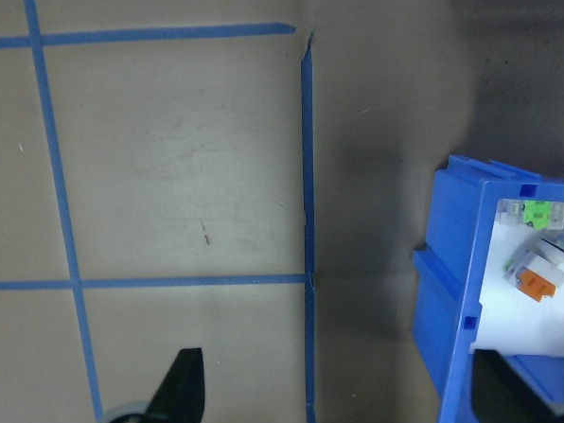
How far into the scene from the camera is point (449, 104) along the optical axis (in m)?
0.395

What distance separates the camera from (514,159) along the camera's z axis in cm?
40.4

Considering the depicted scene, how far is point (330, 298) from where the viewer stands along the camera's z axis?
0.448 meters

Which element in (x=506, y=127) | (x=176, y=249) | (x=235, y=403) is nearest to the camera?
(x=506, y=127)

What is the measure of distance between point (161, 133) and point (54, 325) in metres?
0.239

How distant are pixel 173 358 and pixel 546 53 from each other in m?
0.469

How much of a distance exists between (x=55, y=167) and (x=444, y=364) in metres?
0.392

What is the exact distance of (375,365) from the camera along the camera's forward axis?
465 mm

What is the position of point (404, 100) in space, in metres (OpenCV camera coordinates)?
(0.111, -0.101, 0.396)

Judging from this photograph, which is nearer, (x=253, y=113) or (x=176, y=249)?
(x=253, y=113)

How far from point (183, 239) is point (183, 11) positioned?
0.688 feet

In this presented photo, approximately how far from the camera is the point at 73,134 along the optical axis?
16.45 inches

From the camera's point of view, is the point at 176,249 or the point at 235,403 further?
the point at 235,403

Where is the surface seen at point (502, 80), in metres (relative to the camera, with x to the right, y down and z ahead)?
(0.197, -0.117, 0.388)

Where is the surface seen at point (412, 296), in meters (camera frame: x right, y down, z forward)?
(0.133, 0.087, 0.444)

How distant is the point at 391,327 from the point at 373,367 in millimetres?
51

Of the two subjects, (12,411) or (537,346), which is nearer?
(537,346)

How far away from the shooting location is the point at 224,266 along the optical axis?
445 millimetres

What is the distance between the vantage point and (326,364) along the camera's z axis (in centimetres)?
46.8

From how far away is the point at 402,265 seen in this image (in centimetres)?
43.6

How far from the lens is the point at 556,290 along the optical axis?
0.413 metres

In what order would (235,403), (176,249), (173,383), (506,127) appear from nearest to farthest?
(173,383), (506,127), (176,249), (235,403)

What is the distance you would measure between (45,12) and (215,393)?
409 mm
